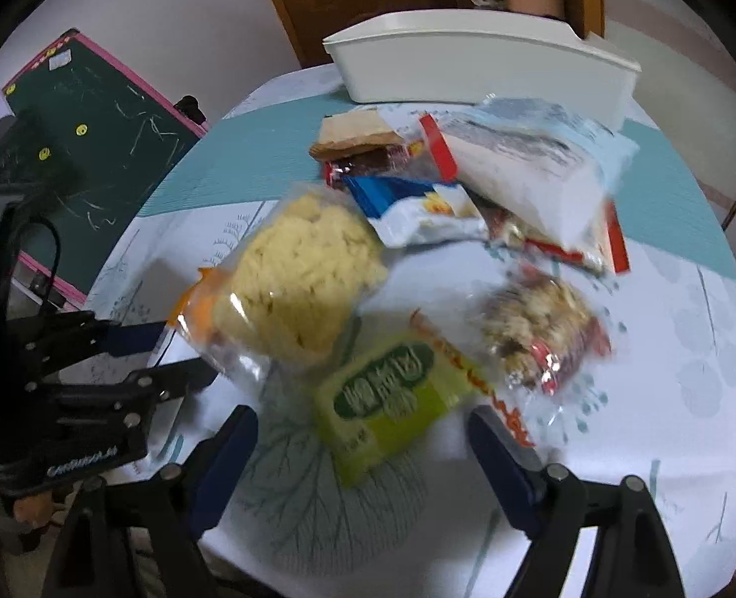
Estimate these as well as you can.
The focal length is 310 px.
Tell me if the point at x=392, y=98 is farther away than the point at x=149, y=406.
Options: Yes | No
Yes
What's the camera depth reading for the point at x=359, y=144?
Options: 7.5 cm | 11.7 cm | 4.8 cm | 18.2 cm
18.2 cm
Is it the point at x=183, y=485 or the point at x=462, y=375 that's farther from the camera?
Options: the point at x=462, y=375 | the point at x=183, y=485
the point at x=462, y=375
